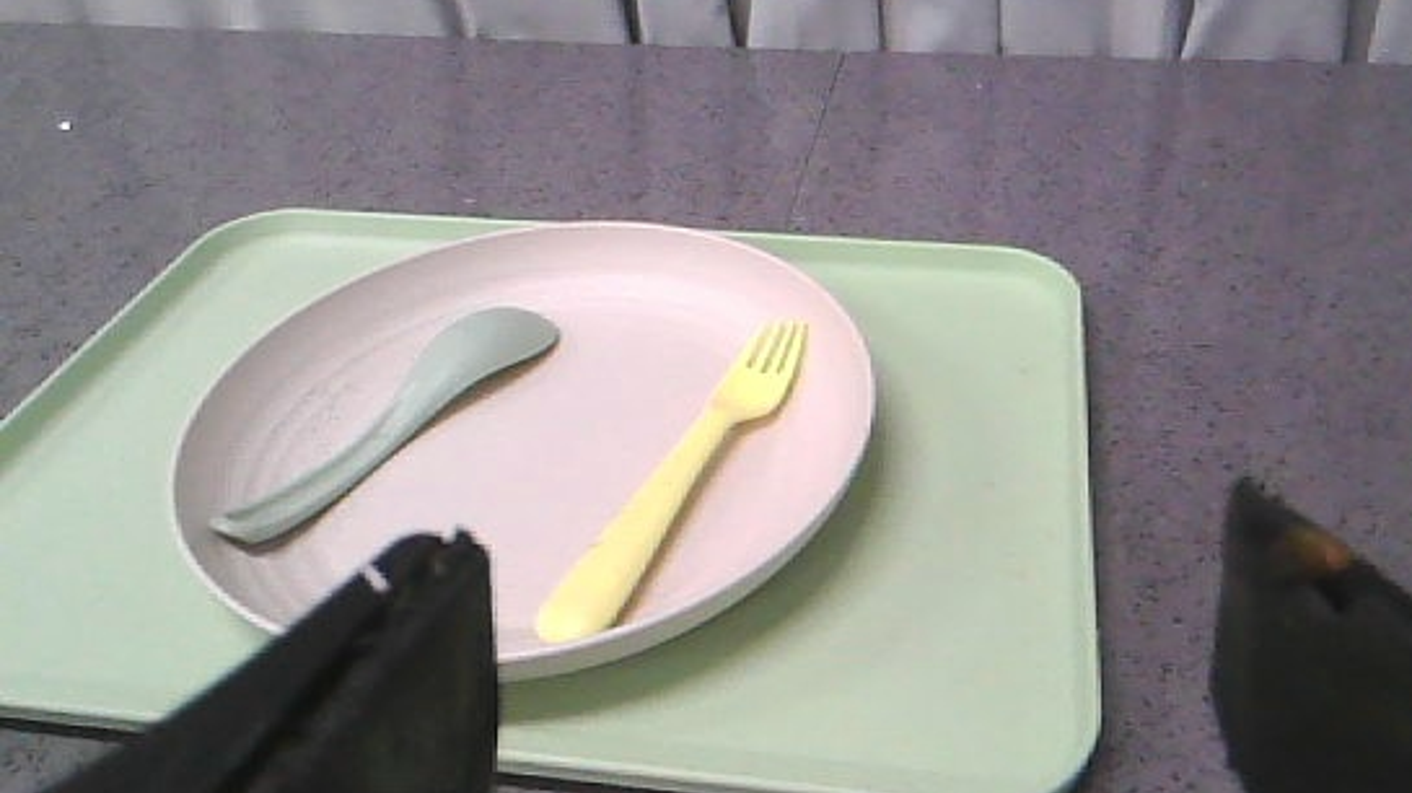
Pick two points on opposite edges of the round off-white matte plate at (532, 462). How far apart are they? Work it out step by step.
True span ≈ 21.8 cm
Edge pixels: (178, 540), (870, 367)
Span in pixels = √((870 − 178)² + (540 − 367)²) = 713 px
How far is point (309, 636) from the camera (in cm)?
9.2
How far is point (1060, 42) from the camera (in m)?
0.748
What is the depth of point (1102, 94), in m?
0.692
